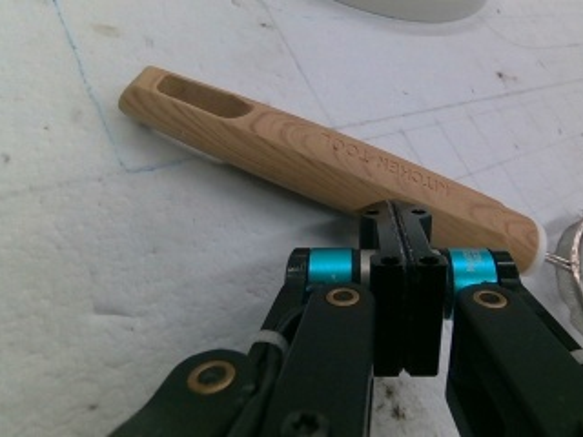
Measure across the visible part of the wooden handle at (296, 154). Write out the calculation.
Real span ~ 11.8 cm
Edges: (128, 85), (543, 255)
Span in pixels = sqrt((543 - 128)**2 + (255 - 85)**2) = 448 px
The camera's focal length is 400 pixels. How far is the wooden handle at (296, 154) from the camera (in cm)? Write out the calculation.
Distance from the camera = focal length * real span / span in pixels = 400 * 11.8 / 448 = 10.5 cm
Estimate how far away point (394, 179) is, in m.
0.10
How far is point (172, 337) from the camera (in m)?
0.08
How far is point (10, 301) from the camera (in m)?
0.07
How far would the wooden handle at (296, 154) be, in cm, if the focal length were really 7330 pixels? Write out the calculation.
Distance from the camera = focal length * real span / span in pixels = 7330 * 11.8 / 448 = 193.1 cm
